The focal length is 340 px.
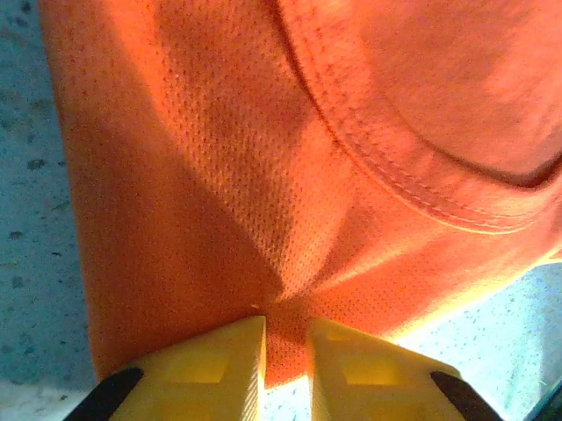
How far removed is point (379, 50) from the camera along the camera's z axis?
0.099m

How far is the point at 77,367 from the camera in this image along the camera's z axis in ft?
0.258

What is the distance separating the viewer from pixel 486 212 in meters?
0.143

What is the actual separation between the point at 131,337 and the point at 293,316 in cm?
4.8

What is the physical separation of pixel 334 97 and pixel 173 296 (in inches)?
2.65

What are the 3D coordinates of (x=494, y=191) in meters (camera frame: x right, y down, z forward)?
(0.090, -0.008, 0.143)

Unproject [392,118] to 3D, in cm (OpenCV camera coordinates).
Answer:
(3.6, -2.9, 10.9)

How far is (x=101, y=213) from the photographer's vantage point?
0.070 m

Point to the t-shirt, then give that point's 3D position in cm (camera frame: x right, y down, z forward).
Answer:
(263, 175), at (-0.4, -0.9, 8.8)

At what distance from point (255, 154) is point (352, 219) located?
0.138 feet

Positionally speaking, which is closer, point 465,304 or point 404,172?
point 404,172

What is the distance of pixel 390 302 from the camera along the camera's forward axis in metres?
0.131

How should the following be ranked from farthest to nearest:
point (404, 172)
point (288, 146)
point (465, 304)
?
point (465, 304) > point (404, 172) > point (288, 146)

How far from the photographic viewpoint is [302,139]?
9.2 centimetres

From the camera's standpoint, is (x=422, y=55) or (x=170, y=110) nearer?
(x=170, y=110)

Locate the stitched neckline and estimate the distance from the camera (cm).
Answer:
(395, 167), 11.4 cm

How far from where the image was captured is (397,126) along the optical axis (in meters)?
0.111

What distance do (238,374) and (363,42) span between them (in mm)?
89

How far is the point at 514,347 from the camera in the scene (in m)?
0.262
